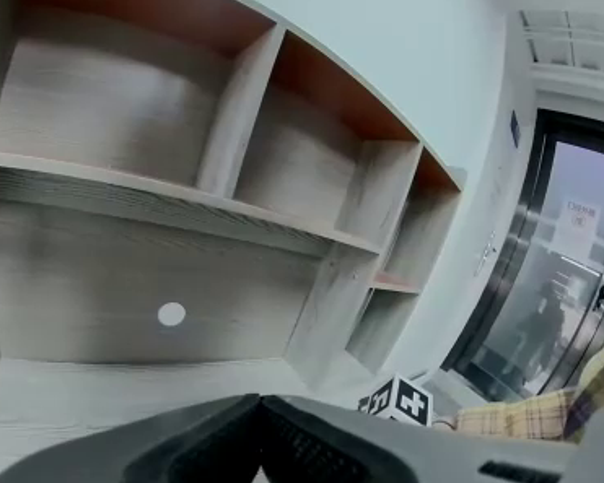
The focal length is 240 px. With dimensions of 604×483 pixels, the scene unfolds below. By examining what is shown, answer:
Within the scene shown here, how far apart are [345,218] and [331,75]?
281mm

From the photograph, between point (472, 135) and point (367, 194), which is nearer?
point (367, 194)

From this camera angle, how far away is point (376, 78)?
1.634 ft

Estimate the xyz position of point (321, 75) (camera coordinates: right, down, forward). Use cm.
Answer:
(3.3, -23.1, 32.0)

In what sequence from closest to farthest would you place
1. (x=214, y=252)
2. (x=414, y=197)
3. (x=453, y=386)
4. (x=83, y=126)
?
(x=83, y=126) → (x=214, y=252) → (x=414, y=197) → (x=453, y=386)

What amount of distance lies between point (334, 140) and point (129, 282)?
1.480 ft

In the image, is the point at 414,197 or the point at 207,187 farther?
the point at 414,197

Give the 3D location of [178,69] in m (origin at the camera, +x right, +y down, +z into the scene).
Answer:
(-0.162, -0.251, 0.289)

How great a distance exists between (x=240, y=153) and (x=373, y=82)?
0.42 m

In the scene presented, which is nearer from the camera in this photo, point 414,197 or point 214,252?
point 214,252

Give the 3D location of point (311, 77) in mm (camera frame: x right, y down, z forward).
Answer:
(20, -236, 330)

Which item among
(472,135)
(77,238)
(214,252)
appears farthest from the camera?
(472,135)

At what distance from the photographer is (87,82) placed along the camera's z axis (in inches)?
8.76

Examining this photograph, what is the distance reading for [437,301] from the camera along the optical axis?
1130 mm

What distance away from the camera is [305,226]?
0.33 m

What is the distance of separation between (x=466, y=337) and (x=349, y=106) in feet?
7.21

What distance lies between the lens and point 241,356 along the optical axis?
505 millimetres

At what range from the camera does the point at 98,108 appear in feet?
0.79

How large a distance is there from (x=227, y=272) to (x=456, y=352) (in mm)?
2226

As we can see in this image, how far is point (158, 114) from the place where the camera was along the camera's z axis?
29.3cm

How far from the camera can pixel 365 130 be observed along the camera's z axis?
466 mm

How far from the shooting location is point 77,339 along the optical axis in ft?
0.94

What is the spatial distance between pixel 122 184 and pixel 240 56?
0.24 metres
